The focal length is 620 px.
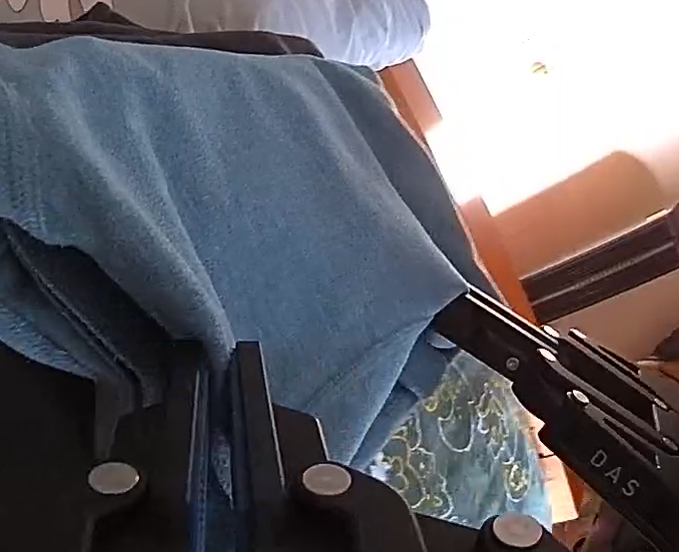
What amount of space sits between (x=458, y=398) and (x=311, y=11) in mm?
396

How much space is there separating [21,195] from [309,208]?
0.303 ft

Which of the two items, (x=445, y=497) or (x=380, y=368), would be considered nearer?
(x=380, y=368)

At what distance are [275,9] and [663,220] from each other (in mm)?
1260

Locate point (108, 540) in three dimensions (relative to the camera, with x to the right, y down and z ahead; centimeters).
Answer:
(-2.8, 3.6, 7.2)

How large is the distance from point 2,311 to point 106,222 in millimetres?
37

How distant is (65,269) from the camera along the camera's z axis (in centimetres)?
13.7

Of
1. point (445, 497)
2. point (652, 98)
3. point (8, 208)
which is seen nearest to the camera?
point (8, 208)

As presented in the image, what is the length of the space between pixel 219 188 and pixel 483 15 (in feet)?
5.12

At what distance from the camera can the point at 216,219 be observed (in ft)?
0.56

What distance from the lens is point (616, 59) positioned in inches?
58.89

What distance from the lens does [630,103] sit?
154.8 cm

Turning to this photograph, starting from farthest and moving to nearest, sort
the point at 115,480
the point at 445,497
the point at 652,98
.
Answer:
the point at 652,98, the point at 445,497, the point at 115,480

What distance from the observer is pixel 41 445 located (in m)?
0.15

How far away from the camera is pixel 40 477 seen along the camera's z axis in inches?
5.66

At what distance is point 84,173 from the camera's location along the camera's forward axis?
131 millimetres

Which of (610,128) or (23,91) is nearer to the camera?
(23,91)

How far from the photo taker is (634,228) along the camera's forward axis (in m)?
1.41

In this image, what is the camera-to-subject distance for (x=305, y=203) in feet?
0.64

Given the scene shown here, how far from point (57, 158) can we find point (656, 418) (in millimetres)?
231

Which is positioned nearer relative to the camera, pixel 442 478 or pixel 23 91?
pixel 23 91

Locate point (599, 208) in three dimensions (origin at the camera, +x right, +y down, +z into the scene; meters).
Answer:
(0.769, -0.169, 1.693)

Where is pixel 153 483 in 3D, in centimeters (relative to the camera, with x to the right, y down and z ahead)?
(-2.5, 3.0, 8.1)
